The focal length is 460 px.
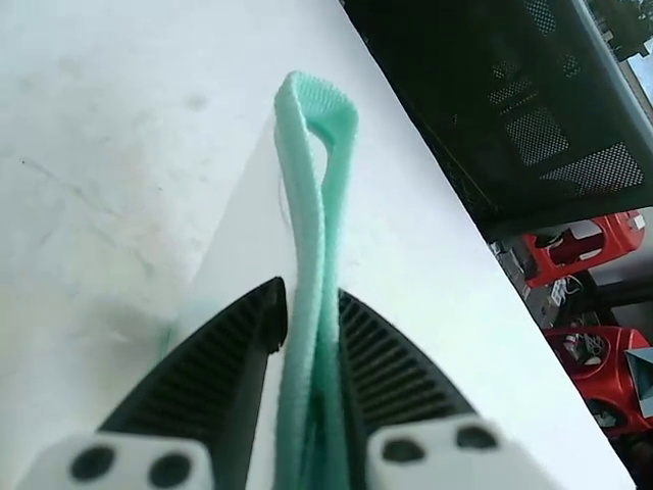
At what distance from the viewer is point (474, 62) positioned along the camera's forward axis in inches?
23.27

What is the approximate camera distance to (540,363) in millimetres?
496

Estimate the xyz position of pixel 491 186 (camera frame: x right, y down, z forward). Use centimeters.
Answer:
(22.7, -8.7, 68.0)

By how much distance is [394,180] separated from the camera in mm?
453

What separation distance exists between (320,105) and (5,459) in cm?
22.6

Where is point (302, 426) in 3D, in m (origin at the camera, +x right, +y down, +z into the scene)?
(-0.008, 0.044, 0.112)

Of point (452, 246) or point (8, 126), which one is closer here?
point (8, 126)

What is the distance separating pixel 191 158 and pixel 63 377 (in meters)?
0.163

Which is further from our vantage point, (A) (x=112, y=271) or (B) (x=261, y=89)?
(B) (x=261, y=89)

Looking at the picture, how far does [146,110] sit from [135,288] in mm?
128

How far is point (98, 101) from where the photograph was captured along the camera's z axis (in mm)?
306

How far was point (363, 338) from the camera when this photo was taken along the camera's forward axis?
117 millimetres

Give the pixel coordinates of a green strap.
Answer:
(316, 154)

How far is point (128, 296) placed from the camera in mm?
276

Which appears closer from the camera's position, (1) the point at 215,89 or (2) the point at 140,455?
(2) the point at 140,455

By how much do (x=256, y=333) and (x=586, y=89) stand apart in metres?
0.522

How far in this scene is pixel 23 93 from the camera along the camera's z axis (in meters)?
0.280

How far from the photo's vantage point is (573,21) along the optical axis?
0.475 metres
